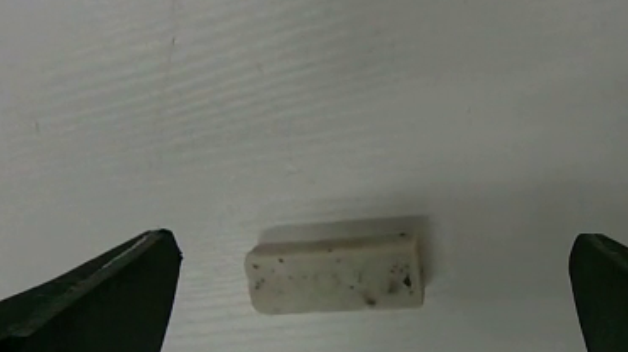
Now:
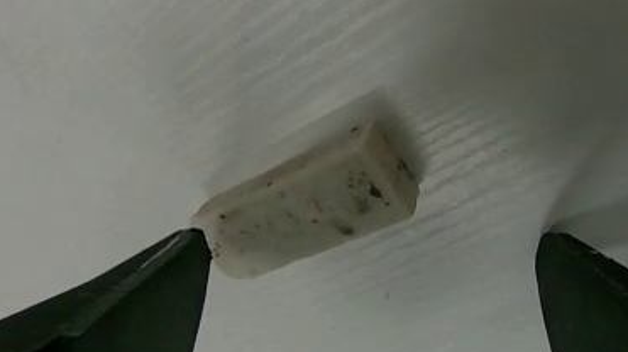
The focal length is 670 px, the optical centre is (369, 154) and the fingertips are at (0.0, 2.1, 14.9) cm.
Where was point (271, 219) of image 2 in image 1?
[319, 275]
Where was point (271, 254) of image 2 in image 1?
[302, 301]
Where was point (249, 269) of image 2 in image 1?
[274, 308]
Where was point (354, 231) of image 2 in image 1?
[376, 303]
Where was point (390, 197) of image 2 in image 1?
[415, 288]
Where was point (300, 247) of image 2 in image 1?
[326, 303]
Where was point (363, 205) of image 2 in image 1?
[392, 287]
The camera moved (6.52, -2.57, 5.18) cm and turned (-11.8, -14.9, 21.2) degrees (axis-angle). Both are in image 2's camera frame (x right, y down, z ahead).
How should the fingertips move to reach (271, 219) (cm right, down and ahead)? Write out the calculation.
In image 1: (319, 275)
Lens distortion: small
Corrected for the turn = (319, 275) rotated by (11.8, 14.9, -21.2) degrees = (513, 117)
Shift in x = 513 − 271 = 242 px
Pixels from centre = 513 − 369 = 144 px
Depth = (focal length × move right − pixels from centre × move ahead) ÷ shift = (670 × 6.52 − 144 × 5.18) ÷ 242 = (4368.4 − 745.92) ÷ 242 = 3622.48 ÷ 242 = 15.0 cm
Right of the camera = (x − centre x) × depth ÷ focal length = (271 − 369) × 15.0 ÷ 670 = -2.2 cm
Down from the camera = (y − centre y) × depth ÷ focal length = (219 − 154) × 15.0 ÷ 670 = 1.5 cm
Offset = (right, down, depth) − fingertips = (-2.2, 1.5, 15.0) − (0.0, 2.1, 14.9) = (-2.2, -0.6, 0.1) cm
Is that point where the fingertips would close? maybe
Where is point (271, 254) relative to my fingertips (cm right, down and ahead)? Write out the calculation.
In image 1: (302, 301)
Lens distortion: small
Corrected for the turn = (302, 301) rotated by (11.8, 14.9, -21.2) degrees = (506, 146)
Shift in x = 506 − 271 = 235 px
Pixels from centre = 506 − 369 = 137 px
Depth = (focal length × move right − pixels from centre × move ahead) ÷ shift = (670 × 6.52 − 137 × 5.18) ÷ 235 = (4368.4 − 709.66) ÷ 235 = 3658.74 ÷ 235 = 15.6 cm
Right of the camera = (x − centre x) × depth ÷ focal length = (271 − 369) × 15.6 ÷ 670 = -2.3 cm
Down from the camera = (y − centre y) × depth ÷ focal length = (254 − 154) × 15.6 ÷ 670 = 2.3 cm
Offset = (right, down, depth) − fingertips = (-2.3, 2.3, 15.6) − (0.0, 2.1, 14.9) = (-2.3, 0.2, 0.7) cm
Is that point where the fingertips would close? maybe
